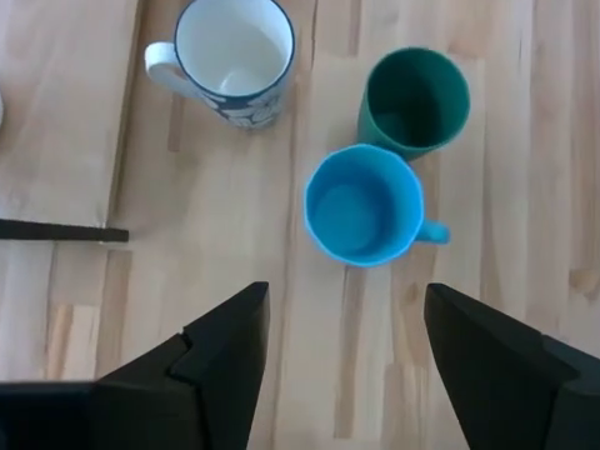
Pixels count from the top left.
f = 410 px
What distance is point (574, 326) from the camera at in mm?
382 millimeters.

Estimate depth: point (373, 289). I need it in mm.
380 millimeters.

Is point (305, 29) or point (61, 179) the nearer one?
Point (61, 179).

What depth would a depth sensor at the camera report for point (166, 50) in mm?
292 millimeters.

